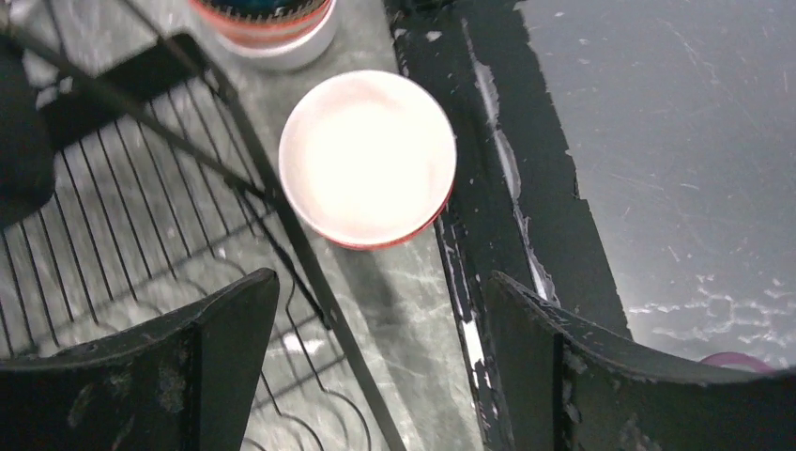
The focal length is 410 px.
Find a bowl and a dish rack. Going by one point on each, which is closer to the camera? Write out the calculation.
Bowl: at (369, 140), depth ≈ 29.2 cm
Dish rack: at (123, 251), depth ≈ 35.1 cm
Compare the depths: 29.2 < 35.1
Closer to the camera: bowl
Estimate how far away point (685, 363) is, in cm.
7.1
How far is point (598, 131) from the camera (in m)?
0.325
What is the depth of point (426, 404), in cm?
29.7
